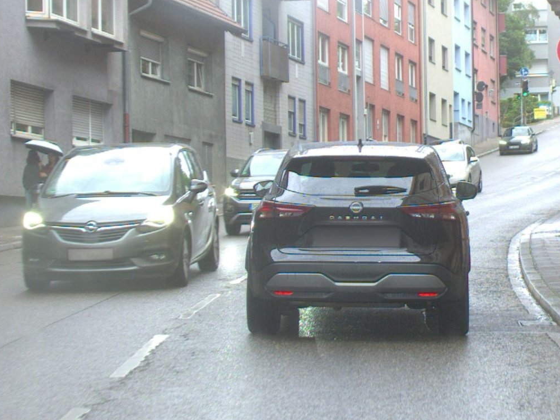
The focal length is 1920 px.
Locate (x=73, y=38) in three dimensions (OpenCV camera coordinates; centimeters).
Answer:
(-464, -382, 4329)

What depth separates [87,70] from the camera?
4413 cm

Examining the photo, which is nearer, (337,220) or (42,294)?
(337,220)

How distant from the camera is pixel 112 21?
148 feet

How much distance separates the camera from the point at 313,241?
579 inches

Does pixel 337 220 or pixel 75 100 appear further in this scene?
pixel 75 100

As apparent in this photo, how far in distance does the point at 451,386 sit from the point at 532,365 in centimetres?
168

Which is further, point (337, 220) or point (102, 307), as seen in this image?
point (102, 307)

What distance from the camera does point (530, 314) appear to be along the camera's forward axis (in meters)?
18.0

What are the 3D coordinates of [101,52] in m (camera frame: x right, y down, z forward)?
(-4.18, -3.67, 45.00)

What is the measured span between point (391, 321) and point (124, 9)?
32379 mm

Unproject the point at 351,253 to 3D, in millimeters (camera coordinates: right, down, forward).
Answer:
(551, 329, 14712)

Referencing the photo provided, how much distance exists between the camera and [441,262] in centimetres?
1463

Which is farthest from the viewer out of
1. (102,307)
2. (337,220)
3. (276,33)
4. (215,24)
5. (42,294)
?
(276,33)

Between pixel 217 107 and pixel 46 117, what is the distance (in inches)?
507

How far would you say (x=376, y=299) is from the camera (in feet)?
48.2

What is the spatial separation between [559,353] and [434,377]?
6.17 ft

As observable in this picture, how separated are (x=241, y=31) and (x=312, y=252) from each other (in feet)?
142

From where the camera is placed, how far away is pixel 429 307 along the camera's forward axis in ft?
48.4

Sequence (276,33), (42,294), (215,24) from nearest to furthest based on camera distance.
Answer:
(42,294) < (215,24) < (276,33)

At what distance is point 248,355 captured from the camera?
48.0 feet

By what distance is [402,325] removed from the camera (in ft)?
47.9

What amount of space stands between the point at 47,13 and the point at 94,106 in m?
4.25
